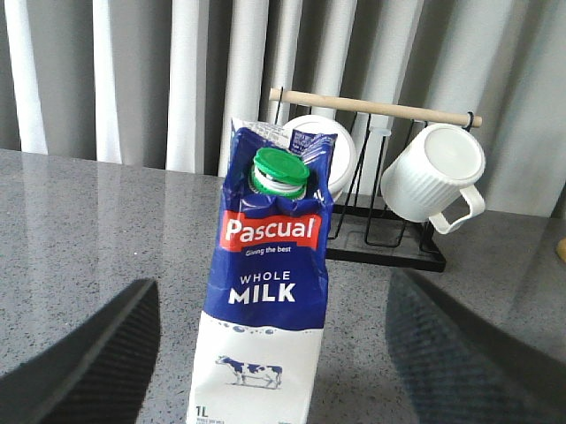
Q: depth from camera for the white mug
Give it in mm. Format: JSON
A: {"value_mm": 441}
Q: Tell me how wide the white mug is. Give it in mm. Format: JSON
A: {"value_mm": 98}
